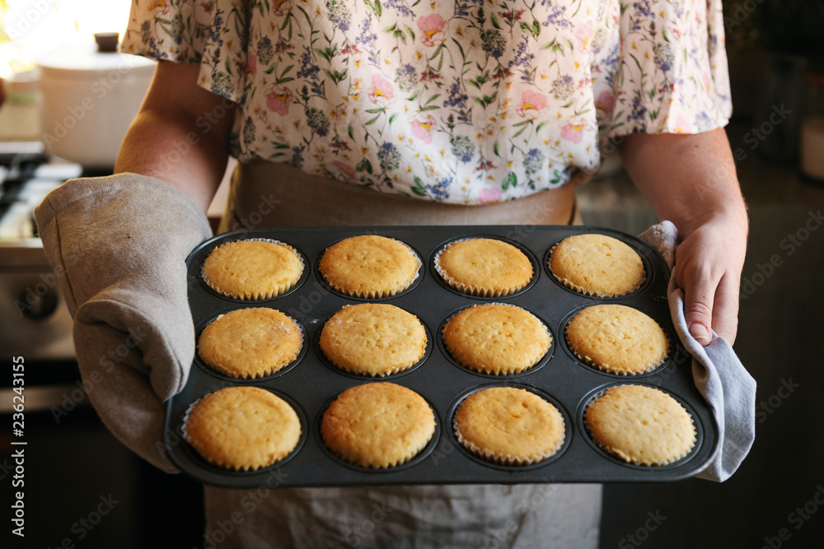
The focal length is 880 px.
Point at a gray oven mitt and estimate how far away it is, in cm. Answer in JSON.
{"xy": [126, 295], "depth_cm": 57.8}
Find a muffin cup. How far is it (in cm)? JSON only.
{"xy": [246, 467], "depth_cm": 57.2}
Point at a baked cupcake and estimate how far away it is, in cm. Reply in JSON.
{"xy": [242, 428], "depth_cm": 59.0}
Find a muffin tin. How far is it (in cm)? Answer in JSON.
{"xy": [441, 369], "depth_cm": 65.0}
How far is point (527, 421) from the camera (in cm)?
60.6
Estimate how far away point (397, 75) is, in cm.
70.1
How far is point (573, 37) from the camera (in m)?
0.693
